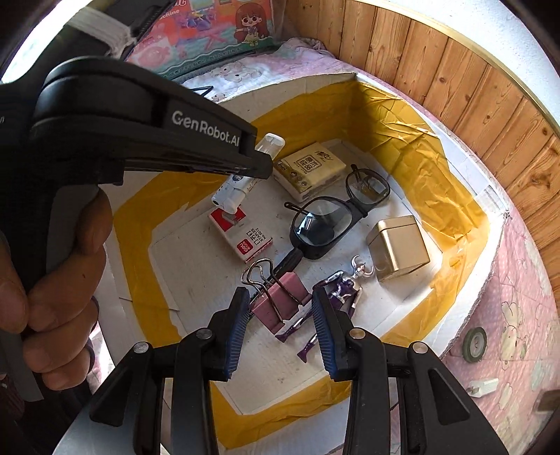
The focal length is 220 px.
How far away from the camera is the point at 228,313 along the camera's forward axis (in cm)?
9.1

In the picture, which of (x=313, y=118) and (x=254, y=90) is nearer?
(x=254, y=90)

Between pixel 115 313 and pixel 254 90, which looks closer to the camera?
pixel 115 313

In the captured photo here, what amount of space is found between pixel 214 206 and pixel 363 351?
22.4 cm

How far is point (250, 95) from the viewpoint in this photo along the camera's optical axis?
15.9 cm

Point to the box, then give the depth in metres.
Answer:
[413,147], 0.186 metres

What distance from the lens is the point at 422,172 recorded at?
193 mm

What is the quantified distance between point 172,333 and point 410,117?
12.02 inches

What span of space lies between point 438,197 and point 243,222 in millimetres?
217

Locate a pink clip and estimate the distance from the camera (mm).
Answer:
(280, 301), 118 mm

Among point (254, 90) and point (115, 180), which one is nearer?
point (115, 180)

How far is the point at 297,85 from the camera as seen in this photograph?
17.4cm

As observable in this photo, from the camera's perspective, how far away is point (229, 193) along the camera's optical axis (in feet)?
0.467

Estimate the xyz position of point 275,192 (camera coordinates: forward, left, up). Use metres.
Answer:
(0.254, 0.005, 0.053)

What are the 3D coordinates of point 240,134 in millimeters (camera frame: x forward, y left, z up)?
(74, 15, 39)

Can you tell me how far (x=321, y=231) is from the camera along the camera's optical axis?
214mm

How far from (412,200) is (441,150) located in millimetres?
83

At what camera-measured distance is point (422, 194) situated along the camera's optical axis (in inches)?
8.16

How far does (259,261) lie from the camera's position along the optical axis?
0.722ft
